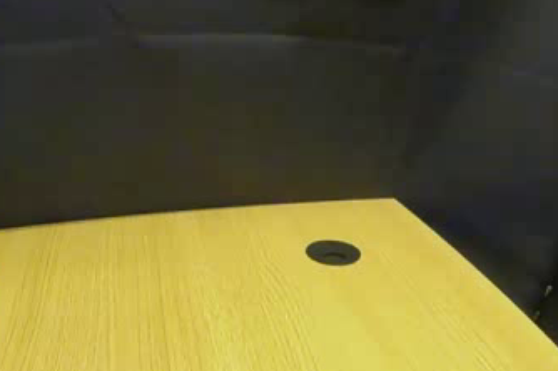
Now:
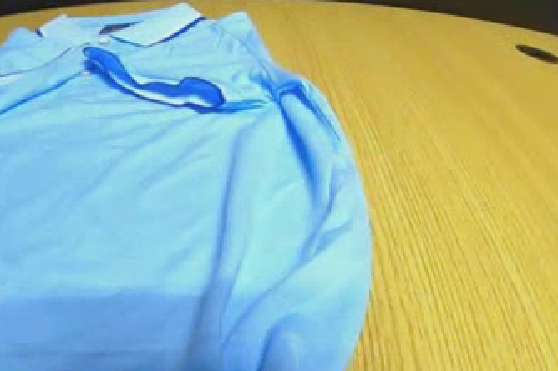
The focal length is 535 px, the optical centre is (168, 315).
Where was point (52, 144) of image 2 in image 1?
out of view
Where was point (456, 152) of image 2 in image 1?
out of view
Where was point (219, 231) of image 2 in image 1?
out of view
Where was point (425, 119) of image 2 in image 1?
out of view
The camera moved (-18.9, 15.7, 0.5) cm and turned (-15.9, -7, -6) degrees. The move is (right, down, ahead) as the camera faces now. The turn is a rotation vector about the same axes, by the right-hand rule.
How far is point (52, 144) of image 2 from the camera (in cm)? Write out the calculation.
In image 1: out of view, so can't triangulate
Estimated depth ≈ 31.1 cm
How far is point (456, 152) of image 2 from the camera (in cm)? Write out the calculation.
In image 1: out of view, so can't triangulate
Estimated depth ≈ 28.8 cm
